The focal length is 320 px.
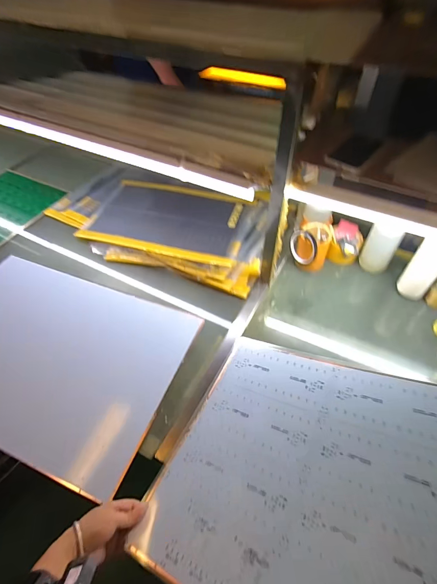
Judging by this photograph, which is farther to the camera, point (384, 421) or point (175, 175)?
point (175, 175)

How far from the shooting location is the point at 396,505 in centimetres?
44.3

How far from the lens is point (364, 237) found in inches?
33.65

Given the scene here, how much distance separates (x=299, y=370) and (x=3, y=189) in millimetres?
1135

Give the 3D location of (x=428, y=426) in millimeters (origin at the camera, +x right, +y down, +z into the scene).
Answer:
(325, 208, 496)

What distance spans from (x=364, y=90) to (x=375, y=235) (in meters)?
0.807

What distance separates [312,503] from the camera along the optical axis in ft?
1.565

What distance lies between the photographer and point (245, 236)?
0.926 m

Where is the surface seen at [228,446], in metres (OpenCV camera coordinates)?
(0.017, 0.271, 0.561)

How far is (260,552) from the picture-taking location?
0.448m

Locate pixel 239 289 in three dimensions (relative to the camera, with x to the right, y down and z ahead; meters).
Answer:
(0.054, -0.007, 0.828)

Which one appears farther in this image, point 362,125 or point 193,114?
point 362,125

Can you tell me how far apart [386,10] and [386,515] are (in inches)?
63.55

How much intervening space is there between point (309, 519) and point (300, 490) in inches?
1.47

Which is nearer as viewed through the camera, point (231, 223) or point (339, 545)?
point (339, 545)

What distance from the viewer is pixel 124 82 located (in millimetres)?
996

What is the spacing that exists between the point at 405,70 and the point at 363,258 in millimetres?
820

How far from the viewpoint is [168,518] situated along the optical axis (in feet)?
1.599

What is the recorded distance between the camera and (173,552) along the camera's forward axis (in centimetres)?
45.8

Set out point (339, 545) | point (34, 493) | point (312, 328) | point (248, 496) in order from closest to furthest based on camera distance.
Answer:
point (339, 545) < point (248, 496) < point (312, 328) < point (34, 493)

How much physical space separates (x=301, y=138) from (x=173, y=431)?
67.2 cm

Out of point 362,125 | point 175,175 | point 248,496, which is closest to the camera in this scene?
point 248,496

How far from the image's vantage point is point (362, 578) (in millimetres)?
407
